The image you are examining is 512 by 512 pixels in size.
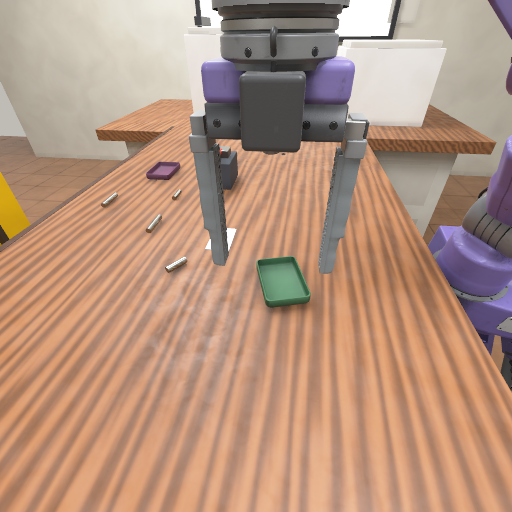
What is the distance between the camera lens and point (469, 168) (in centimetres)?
319.0

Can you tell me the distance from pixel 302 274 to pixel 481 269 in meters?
0.376

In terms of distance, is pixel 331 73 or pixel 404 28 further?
pixel 404 28

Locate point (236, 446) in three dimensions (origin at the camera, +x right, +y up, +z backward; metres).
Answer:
(-0.025, -0.247, -0.370)

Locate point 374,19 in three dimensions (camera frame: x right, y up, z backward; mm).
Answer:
(1050, 2096, -2533)

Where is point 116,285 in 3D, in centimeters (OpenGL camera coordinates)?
(-29.8, -6.3, -60.9)

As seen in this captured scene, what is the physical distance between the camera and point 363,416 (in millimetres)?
398

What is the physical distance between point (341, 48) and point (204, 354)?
1.889 m

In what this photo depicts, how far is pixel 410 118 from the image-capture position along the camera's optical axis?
160.1 centimetres

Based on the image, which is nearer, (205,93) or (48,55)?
(205,93)

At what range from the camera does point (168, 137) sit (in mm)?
1482

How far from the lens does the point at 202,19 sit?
1570mm

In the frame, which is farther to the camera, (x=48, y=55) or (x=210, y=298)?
(x=48, y=55)

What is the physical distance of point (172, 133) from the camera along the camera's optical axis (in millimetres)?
1542

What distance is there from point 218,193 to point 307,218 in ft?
2.109

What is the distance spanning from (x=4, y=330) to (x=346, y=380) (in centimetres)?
60.3

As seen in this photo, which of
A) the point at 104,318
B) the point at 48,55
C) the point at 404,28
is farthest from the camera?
the point at 48,55

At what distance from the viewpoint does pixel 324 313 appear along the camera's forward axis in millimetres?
545

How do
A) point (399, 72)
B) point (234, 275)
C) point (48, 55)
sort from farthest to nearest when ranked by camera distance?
point (48, 55) > point (399, 72) > point (234, 275)

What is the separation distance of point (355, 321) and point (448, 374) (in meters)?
0.157

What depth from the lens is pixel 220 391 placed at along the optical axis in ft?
1.402

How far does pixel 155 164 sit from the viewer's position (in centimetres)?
117.5

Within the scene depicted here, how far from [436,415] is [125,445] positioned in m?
0.423
